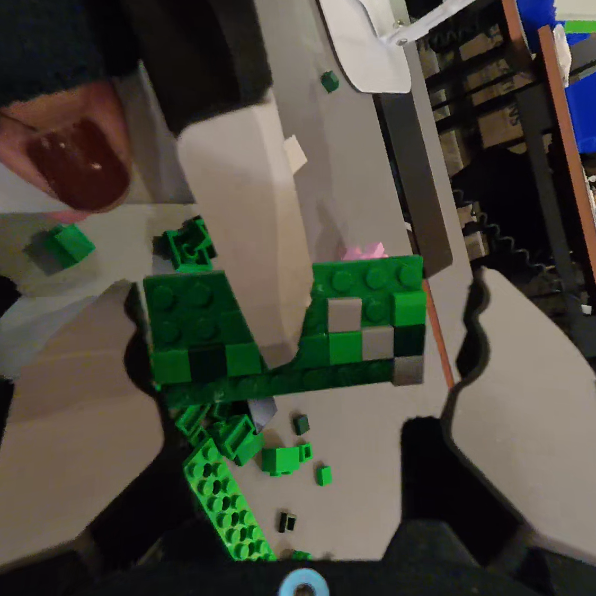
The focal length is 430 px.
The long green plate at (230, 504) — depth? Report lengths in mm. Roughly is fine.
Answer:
Along the camera's viewing axis, the long green plate at (230, 504) is 159 millimetres out.
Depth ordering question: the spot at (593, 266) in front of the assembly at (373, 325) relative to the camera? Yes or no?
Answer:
No.
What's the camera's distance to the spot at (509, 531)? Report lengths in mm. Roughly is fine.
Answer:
The spot at (509, 531) lies at roughly 60 millimetres from the camera.
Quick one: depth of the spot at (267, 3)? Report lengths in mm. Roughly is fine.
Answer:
The distance between the lens and the spot at (267, 3) is 253 millimetres.
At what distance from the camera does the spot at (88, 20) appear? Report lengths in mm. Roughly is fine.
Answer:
The range from the camera to the spot at (88, 20) is 52 millimetres.
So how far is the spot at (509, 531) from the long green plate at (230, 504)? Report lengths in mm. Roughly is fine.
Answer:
The Euclidean distance from the spot at (509, 531) to the long green plate at (230, 504) measures 121 millimetres.
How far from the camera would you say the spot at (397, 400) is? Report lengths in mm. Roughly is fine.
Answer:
The spot at (397, 400) is at a depth of 296 millimetres.
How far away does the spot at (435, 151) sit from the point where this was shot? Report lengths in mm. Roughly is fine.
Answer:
The camera sees the spot at (435, 151) at a depth of 481 millimetres.
